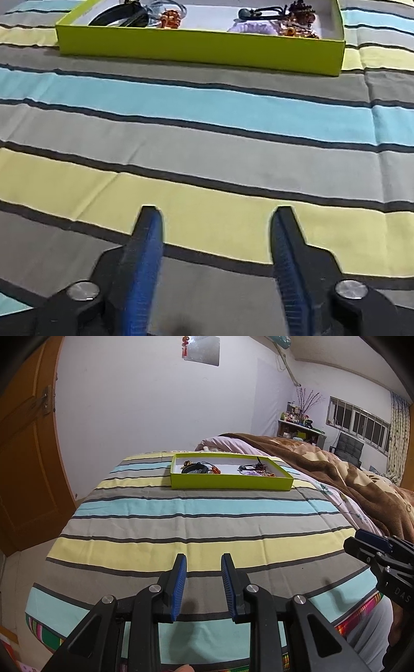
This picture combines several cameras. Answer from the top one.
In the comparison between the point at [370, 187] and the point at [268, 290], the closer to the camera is the point at [268, 290].
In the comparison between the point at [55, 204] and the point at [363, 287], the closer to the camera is the point at [363, 287].
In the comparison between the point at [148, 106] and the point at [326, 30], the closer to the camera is the point at [148, 106].
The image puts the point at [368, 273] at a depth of 17.9 centimetres.
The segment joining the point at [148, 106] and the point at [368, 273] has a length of 19.9 centimetres.
